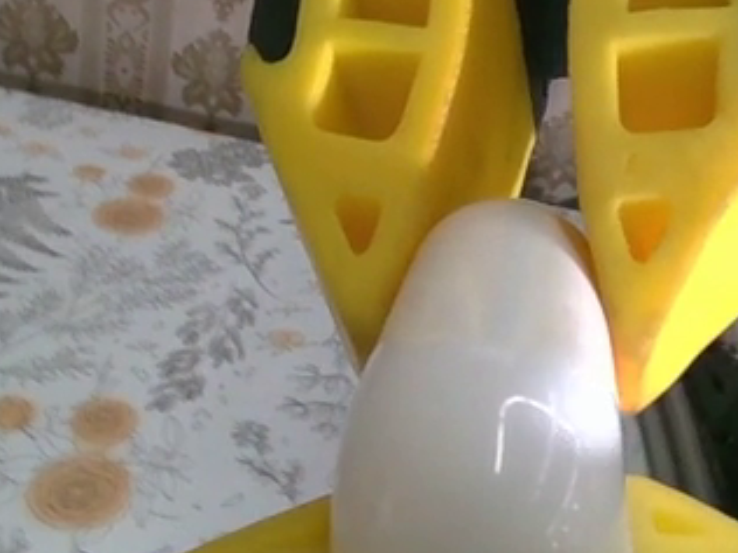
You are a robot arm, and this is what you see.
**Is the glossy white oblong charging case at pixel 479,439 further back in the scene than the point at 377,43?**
no

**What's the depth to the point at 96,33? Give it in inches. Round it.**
about 28 inches

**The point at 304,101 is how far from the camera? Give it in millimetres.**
about 99 millimetres

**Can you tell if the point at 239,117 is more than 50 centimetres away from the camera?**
yes

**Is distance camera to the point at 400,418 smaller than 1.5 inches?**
no

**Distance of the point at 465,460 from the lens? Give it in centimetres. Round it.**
about 6 centimetres

